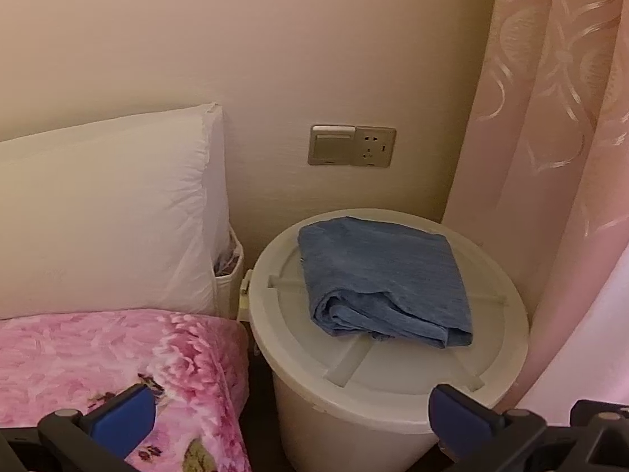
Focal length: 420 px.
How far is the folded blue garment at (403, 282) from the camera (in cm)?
70.4
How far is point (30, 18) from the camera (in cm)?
53.7
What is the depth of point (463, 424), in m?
0.112
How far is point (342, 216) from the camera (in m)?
0.885
